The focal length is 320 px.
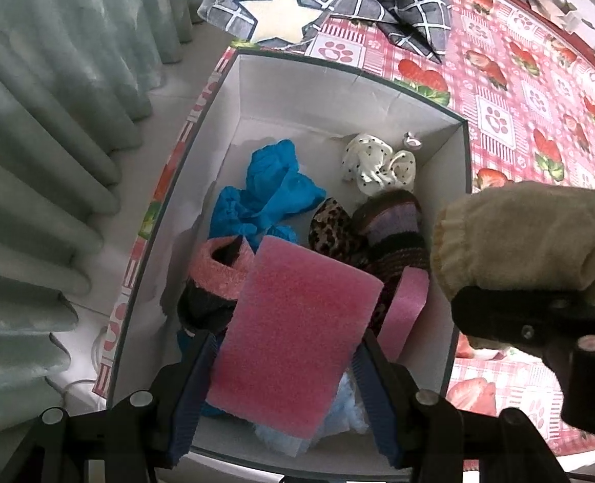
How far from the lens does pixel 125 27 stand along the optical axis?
0.60m

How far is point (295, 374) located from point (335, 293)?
0.03 metres

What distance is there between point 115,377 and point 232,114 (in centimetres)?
23.9

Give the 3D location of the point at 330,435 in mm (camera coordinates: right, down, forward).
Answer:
(26, 140, 197)

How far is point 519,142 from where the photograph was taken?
0.36 m

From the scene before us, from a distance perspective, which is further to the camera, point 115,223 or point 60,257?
point 115,223

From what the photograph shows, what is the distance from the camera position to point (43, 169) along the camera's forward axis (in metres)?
0.49

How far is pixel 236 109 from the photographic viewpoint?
28.1 centimetres

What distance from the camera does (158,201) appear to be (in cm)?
27.3

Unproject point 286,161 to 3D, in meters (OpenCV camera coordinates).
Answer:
(-0.010, -0.072, 0.277)

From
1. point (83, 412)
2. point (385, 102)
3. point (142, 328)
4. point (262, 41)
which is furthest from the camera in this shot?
point (83, 412)

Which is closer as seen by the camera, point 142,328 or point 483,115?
point 142,328

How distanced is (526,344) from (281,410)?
0.285 ft

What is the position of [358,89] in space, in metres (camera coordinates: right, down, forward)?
(0.053, -0.129, 0.243)

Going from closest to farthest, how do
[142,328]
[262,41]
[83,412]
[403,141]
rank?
1. [142,328]
2. [403,141]
3. [262,41]
4. [83,412]

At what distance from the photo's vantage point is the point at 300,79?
244mm

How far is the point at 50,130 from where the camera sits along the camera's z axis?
18.97 inches

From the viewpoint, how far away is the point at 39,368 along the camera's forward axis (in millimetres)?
551

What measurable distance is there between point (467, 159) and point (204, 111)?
203 millimetres

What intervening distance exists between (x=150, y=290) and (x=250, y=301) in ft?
0.36

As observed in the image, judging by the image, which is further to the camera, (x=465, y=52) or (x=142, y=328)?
(x=465, y=52)

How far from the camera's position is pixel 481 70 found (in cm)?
39.6

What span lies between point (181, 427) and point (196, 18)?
140.7 cm
